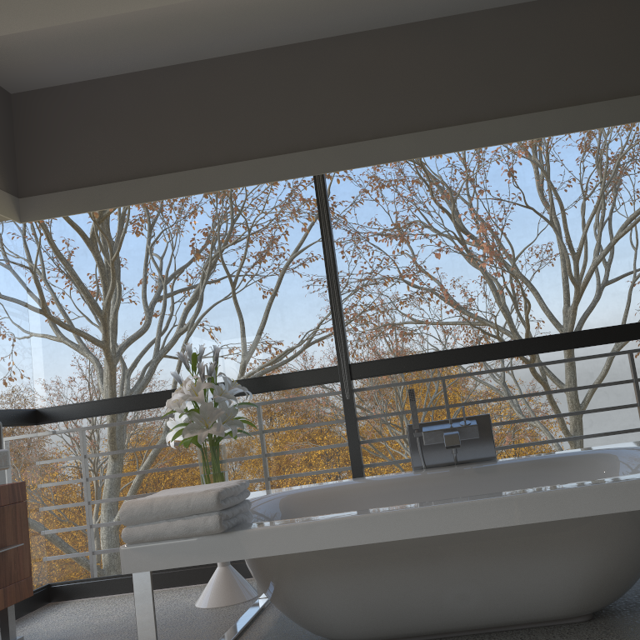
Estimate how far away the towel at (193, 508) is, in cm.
232.0
